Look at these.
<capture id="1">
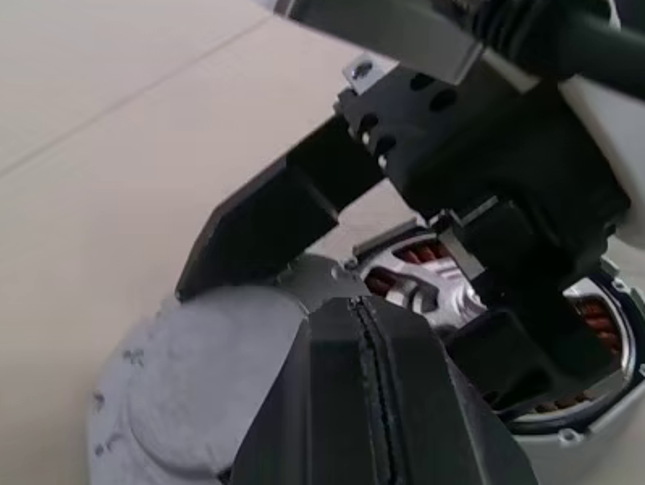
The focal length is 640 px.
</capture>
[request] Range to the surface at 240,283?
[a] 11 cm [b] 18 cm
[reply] b
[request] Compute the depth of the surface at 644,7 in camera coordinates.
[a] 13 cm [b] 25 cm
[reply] a
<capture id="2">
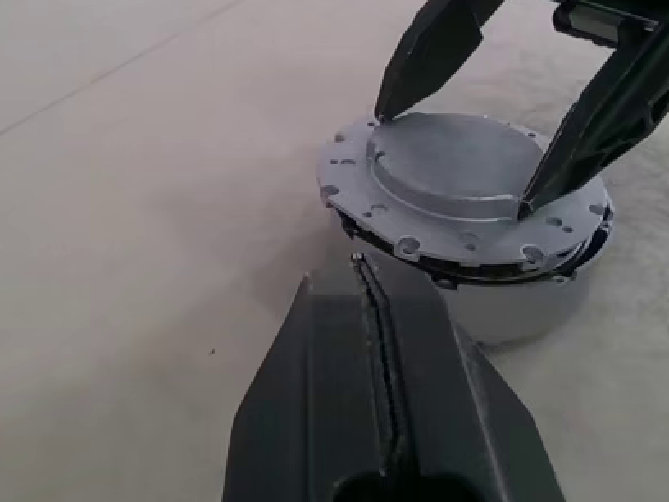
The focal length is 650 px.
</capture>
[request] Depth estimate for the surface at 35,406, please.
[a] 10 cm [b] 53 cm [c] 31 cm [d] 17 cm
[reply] d
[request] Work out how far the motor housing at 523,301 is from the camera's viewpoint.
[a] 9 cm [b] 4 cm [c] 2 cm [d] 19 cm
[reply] d
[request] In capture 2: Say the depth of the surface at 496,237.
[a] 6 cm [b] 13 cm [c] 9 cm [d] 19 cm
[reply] d
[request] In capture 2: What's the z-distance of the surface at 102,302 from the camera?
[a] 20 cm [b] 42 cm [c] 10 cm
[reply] a
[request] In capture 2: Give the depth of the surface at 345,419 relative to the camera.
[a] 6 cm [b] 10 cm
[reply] a
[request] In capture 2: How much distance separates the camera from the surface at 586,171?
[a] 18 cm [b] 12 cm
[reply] a
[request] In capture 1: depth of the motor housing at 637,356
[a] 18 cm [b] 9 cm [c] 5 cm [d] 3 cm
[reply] a
